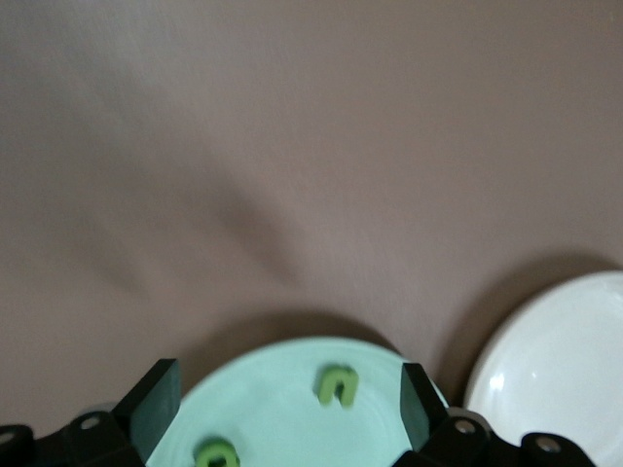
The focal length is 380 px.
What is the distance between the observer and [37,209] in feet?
0.660

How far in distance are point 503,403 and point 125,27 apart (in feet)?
1.133

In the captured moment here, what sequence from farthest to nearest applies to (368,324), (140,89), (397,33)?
1. (368,324)
2. (397,33)
3. (140,89)

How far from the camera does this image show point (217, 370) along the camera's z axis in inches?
9.31

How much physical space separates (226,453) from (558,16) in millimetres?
348

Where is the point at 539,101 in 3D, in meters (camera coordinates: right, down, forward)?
(0.150, -0.091, 0.249)

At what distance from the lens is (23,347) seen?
0.212m

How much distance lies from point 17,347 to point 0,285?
3.7 cm

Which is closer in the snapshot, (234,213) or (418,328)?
(234,213)

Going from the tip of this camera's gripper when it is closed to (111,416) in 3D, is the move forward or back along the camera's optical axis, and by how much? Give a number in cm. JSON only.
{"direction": "back", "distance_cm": 5.6}

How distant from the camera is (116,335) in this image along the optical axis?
22.1 cm

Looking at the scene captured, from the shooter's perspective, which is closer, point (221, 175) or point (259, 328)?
point (221, 175)

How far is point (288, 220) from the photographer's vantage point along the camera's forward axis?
22.9 cm

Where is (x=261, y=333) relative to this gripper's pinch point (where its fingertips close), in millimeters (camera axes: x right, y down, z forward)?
(-23, -2, 74)

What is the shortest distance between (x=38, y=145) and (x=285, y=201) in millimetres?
134

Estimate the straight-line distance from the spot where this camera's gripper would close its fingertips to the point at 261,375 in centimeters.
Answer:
8.0

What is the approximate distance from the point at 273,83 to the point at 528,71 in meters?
0.167

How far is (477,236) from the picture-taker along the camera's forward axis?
256 millimetres

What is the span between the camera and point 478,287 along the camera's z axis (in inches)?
10.36

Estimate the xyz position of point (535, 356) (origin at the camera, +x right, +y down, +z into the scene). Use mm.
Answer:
(164, 88, 278)

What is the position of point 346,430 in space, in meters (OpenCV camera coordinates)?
(0.021, 0.131, 0.255)

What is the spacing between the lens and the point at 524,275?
269mm

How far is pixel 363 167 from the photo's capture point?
9.17 inches

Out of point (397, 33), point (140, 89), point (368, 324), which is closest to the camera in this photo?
point (140, 89)

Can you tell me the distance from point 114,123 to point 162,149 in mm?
27

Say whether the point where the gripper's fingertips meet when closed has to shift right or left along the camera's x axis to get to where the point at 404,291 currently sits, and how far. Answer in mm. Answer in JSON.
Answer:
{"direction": "right", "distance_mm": 70}

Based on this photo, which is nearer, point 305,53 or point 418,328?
point 305,53
